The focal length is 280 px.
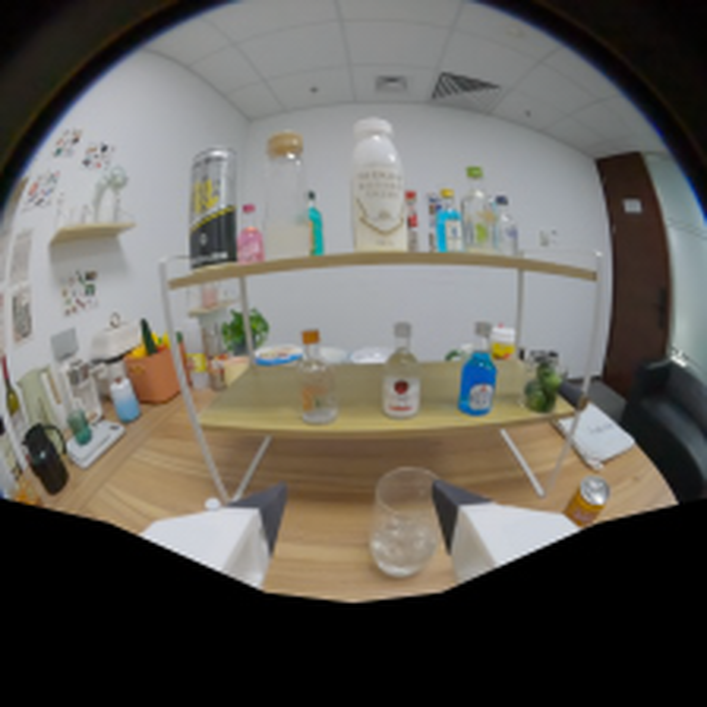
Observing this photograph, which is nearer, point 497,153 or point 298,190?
point 298,190

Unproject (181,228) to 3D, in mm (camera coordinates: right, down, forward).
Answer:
(-936, -690, 1163)

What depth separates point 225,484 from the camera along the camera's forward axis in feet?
1.27

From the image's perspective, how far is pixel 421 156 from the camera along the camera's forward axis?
166.6cm

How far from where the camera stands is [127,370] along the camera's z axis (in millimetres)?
623

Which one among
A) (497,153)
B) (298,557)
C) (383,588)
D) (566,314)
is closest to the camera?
(383,588)

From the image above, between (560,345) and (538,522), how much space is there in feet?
9.00

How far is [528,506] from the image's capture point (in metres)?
0.29

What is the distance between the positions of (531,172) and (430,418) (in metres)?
2.59

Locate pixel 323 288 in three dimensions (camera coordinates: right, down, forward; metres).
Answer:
(-0.227, -0.502, 2.029)

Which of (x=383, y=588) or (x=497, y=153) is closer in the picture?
(x=383, y=588)

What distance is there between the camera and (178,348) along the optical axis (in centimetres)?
25.6

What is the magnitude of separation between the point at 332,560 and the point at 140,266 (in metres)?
1.30

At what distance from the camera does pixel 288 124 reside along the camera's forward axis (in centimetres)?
160.9

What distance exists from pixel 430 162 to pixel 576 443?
2.12m

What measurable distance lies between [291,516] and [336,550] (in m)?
0.09

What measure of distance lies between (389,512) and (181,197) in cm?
165.7

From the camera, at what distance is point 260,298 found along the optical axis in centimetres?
206.9

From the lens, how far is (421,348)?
2.14 metres

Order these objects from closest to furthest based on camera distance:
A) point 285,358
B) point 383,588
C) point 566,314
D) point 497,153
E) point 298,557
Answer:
point 383,588 < point 298,557 < point 285,358 < point 497,153 < point 566,314

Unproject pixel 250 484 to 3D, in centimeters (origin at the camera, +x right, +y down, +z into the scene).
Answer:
(-16.8, 21.2, 39.5)

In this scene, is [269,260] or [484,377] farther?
[484,377]

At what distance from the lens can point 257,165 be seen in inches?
68.32
